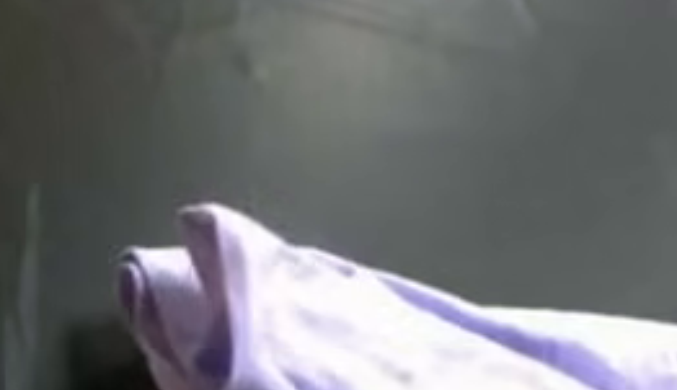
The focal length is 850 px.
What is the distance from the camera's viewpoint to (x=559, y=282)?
323 mm

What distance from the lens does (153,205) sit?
31.2cm

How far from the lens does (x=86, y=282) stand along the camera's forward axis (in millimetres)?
275

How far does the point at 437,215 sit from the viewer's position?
0.342 meters

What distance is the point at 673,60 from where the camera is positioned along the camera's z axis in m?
0.492

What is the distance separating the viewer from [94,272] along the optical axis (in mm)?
280

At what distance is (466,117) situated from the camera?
1.327 feet

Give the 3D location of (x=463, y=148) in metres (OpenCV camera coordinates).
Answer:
(0.055, -0.020, 0.384)

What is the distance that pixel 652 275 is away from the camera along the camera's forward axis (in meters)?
0.340

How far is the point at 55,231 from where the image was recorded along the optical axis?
11.45 inches
